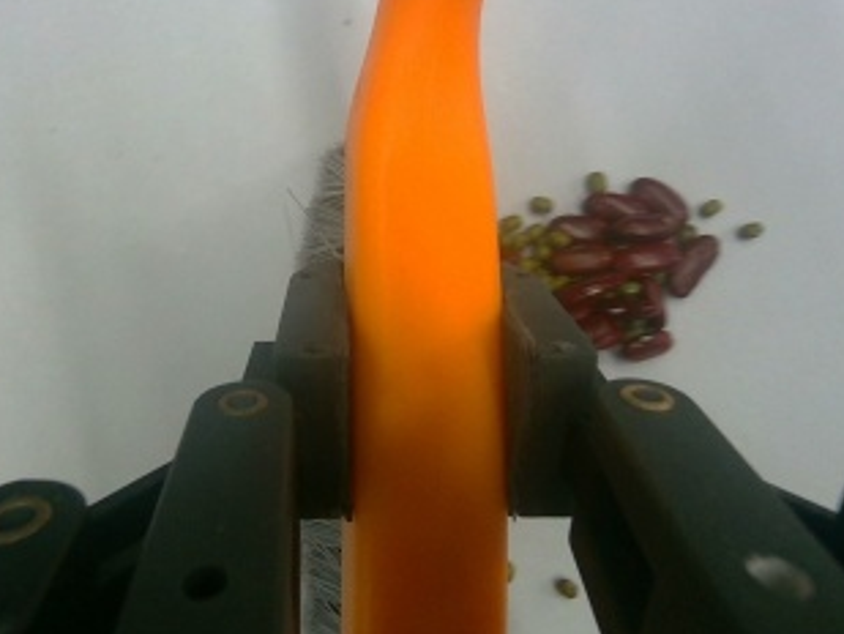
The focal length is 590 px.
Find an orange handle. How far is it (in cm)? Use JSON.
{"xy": [424, 588], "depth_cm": 8.0}
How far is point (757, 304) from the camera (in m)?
0.144
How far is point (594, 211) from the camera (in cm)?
14.8
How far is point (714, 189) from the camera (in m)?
0.148
